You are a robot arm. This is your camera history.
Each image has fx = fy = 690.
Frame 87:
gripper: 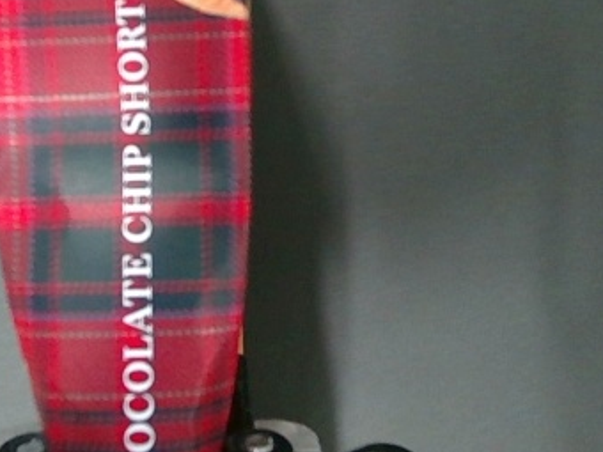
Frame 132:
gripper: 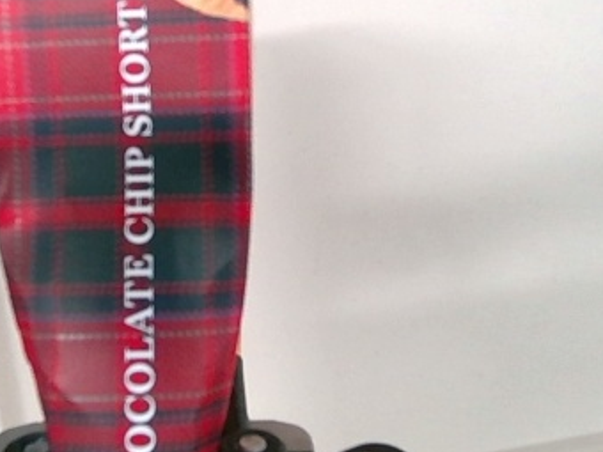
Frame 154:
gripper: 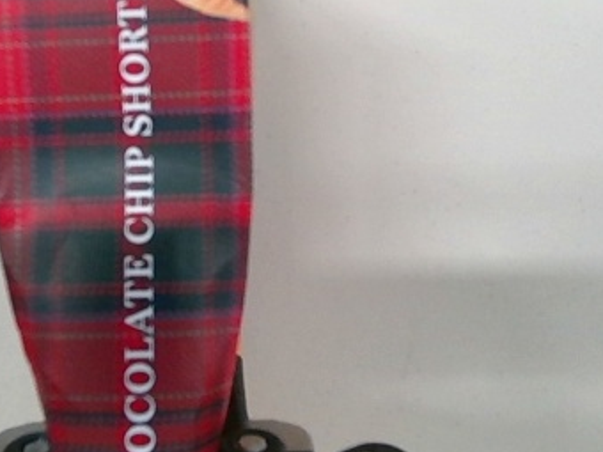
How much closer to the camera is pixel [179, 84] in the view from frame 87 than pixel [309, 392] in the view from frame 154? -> 116 millimetres
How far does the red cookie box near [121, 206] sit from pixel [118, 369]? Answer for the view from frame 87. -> 24 millimetres
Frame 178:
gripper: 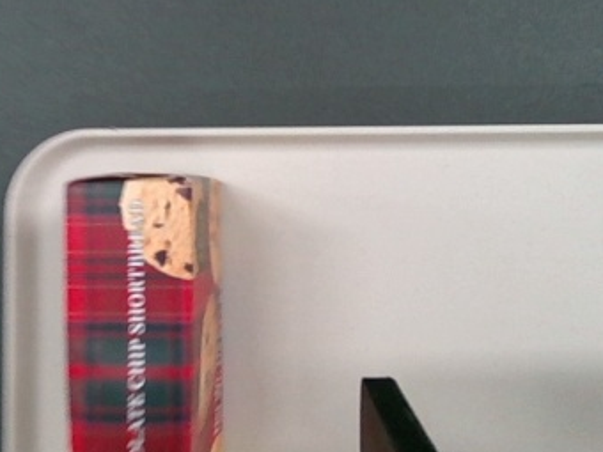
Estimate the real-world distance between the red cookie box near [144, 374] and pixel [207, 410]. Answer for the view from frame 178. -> 46 millimetres
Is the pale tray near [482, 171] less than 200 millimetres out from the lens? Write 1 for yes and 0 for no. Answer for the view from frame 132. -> 0
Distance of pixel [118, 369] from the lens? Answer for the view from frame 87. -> 100 millimetres
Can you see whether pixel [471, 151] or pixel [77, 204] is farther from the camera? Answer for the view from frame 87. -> Pixel [471, 151]
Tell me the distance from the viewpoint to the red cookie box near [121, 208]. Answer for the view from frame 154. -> 96 millimetres
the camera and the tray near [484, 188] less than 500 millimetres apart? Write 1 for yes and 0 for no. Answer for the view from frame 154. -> 1
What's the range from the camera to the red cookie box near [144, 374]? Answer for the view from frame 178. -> 187 millimetres
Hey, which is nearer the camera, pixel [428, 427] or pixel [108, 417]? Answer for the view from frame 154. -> Pixel [108, 417]
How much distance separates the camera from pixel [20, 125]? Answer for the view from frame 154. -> 93 millimetres
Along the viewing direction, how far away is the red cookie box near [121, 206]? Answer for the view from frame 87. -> 96 millimetres
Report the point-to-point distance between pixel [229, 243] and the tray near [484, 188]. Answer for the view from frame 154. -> 129 millimetres
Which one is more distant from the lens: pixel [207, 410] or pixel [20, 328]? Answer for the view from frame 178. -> Pixel [20, 328]
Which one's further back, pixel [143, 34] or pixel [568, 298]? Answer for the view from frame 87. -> Pixel [568, 298]
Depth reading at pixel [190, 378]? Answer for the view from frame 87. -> 101 millimetres
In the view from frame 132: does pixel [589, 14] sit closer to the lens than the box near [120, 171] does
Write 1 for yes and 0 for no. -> 0
